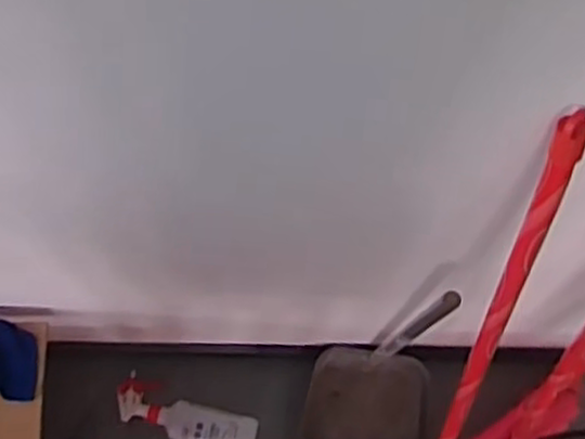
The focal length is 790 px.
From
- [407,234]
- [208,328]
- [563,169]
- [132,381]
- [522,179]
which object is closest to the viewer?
[563,169]

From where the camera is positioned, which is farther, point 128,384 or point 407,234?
point 128,384

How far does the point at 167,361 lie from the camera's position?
58.37 inches

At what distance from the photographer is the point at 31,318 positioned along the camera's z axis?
3.848ft

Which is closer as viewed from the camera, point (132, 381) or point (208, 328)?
point (208, 328)

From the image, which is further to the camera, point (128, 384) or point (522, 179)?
point (128, 384)

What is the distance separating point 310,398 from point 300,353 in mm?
82

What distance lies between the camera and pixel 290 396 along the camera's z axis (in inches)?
57.05

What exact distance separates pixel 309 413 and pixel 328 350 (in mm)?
119

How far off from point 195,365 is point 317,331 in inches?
9.59

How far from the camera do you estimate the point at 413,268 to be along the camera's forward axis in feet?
3.192

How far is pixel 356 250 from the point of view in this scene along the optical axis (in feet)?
2.886

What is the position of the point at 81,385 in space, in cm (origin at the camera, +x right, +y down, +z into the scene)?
(-37.5, 29.5, 139.2)

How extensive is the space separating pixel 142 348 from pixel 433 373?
0.530 metres

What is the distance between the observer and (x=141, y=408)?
142.9 cm

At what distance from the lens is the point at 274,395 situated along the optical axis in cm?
146.5

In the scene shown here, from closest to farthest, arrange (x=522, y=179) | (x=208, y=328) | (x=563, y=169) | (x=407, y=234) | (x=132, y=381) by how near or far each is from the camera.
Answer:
(x=563, y=169) → (x=522, y=179) → (x=407, y=234) → (x=208, y=328) → (x=132, y=381)

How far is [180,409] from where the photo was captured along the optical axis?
1437 mm

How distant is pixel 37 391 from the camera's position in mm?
1112

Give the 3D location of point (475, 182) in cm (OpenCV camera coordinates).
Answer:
(15.3, -3.1, 67.0)

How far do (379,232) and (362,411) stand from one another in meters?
0.758

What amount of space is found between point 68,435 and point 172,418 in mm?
182

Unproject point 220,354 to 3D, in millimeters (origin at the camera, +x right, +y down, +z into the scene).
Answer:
(-136, 255, 1484)
